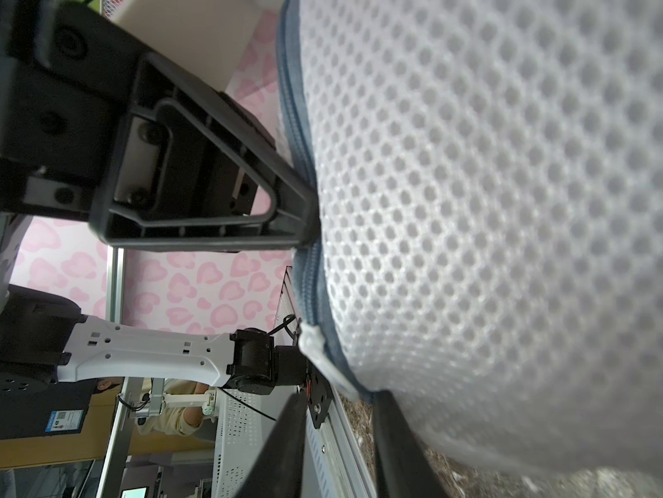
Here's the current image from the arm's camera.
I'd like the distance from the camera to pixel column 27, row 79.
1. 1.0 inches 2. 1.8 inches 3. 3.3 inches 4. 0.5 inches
3
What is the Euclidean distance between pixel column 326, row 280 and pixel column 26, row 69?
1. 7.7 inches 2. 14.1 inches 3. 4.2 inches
3
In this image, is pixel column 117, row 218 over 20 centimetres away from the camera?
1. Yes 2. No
2
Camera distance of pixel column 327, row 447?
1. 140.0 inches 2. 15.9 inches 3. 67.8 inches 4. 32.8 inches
2
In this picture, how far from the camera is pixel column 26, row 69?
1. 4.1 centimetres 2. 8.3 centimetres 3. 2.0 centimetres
2
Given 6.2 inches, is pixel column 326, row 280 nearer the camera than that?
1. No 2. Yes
2
